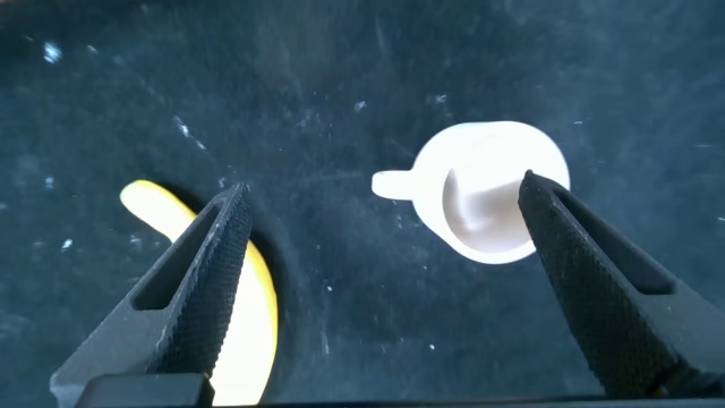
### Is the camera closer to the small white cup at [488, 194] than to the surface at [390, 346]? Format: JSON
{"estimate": true}

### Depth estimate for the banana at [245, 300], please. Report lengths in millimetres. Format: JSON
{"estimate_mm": 148}

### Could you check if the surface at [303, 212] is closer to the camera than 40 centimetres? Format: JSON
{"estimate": true}

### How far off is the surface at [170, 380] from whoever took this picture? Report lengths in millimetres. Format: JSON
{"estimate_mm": 60}

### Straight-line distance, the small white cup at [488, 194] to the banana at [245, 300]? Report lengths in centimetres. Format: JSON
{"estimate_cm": 10.5}

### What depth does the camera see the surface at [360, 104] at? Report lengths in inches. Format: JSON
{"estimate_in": 6.4}

